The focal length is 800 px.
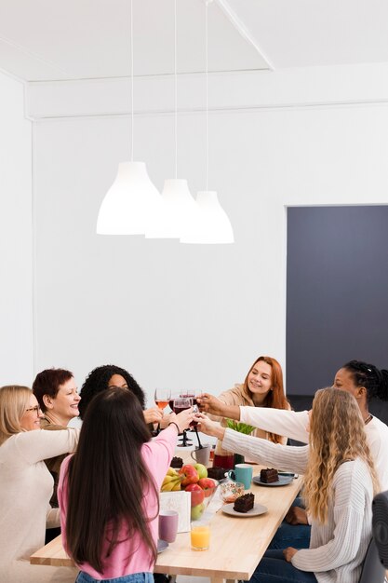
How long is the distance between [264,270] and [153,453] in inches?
120

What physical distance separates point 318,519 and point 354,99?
3114mm

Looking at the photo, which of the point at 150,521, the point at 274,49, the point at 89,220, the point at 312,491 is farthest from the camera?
the point at 89,220

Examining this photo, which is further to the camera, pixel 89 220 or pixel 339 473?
pixel 89 220

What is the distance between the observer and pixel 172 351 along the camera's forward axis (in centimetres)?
534

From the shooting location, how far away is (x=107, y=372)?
4.13 m

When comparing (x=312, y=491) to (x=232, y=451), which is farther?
(x=232, y=451)

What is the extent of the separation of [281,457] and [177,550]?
2.42 ft

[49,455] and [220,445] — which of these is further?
[220,445]

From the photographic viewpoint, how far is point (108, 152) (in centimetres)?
542

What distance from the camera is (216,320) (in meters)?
5.27

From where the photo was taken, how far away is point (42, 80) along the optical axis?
539 centimetres

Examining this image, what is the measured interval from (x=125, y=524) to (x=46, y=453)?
682mm

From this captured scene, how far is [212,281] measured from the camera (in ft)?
17.3

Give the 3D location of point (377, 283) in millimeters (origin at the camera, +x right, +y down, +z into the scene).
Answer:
(1991, -86, 8664)

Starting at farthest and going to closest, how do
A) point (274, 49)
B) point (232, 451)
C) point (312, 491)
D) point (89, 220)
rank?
point (89, 220), point (274, 49), point (232, 451), point (312, 491)

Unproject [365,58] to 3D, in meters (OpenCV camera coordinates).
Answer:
(1.03, -1.40, 4.79)

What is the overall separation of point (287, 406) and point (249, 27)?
2.00 meters

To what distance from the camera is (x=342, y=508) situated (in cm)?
252

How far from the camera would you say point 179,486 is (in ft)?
9.17

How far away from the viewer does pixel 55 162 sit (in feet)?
18.1

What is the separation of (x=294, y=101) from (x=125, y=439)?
3.42 m

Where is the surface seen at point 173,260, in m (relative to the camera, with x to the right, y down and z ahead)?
(-0.14, -0.21, 5.33)
